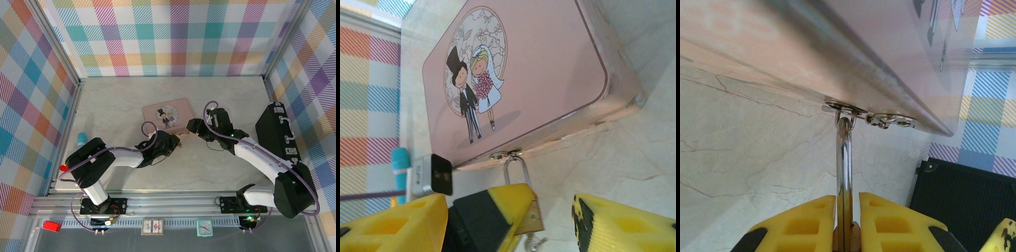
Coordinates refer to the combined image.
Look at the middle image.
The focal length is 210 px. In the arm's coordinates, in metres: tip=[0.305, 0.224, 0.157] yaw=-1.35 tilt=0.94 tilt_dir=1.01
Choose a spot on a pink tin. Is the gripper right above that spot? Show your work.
Pink tin: pixel (539, 78)
Spot straight below the gripper: (614, 178)
Gap right in the picture: about -0.020 m
Gap up in the picture: about 0.080 m
Picture right, in the arm's axes = (cos(yaw), sin(yaw)) = (cos(-1.35), sin(-1.35)) = (0.219, -0.976)
Picture up, in the arm's axes = (-sin(yaw), cos(yaw)) = (0.976, 0.219)
Move = gap right * picture right + gap up * picture up = -0.020 * (0.219, -0.976) + 0.080 * (0.976, 0.219) = (0.074, 0.037) m
New position = tip + move = (0.305, 0.224) + (0.074, 0.037) = (0.379, 0.261) m
Length of the move = sqrt(0.074^2 + 0.037^2) = 0.083 m
Lined up (within 0.02 m)? 0.083 >= 0.02, so no
